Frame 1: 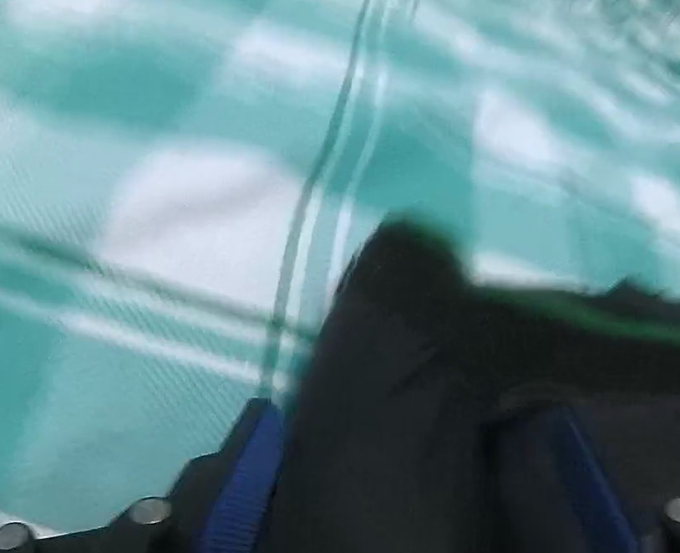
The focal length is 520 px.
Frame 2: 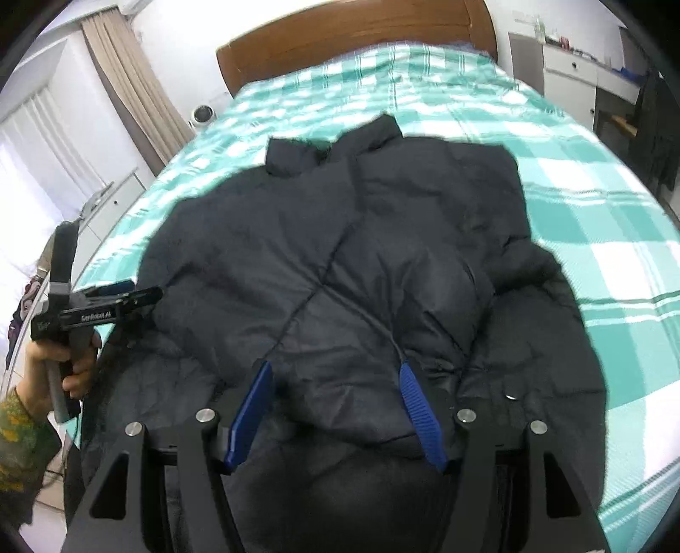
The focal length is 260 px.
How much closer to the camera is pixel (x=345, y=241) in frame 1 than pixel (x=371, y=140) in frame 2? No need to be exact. 7 cm
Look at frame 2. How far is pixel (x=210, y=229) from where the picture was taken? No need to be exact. 22 cm
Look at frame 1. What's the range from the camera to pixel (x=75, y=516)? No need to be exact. 13 cm
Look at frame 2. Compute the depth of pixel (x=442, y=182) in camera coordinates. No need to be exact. 20 cm
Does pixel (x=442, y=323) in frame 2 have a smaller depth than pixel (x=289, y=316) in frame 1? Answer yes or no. yes
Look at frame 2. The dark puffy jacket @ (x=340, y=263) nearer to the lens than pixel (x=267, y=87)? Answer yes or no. yes
